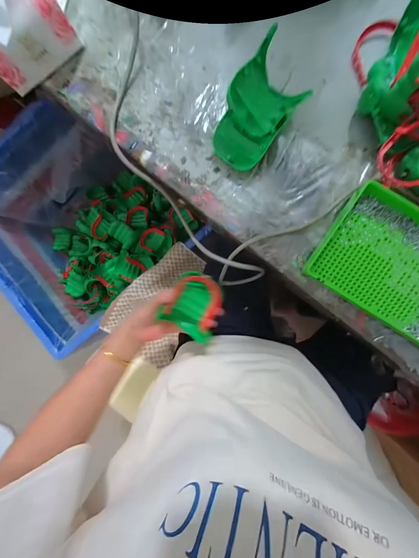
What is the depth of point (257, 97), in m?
0.282
